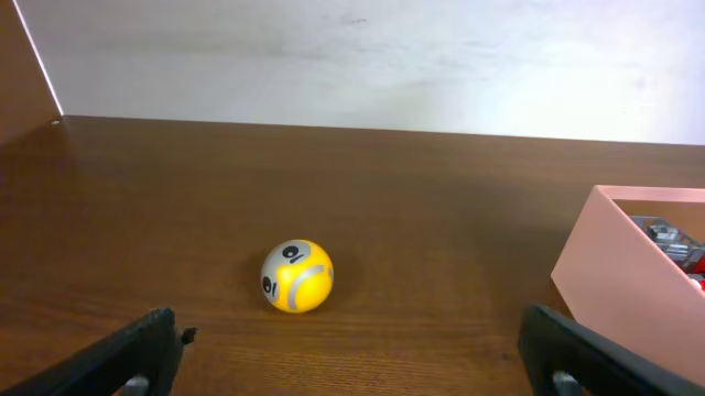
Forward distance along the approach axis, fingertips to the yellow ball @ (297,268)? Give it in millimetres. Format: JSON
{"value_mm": 147}
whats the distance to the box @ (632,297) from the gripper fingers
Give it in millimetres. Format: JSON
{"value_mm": 238}
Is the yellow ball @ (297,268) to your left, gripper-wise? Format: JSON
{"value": true}
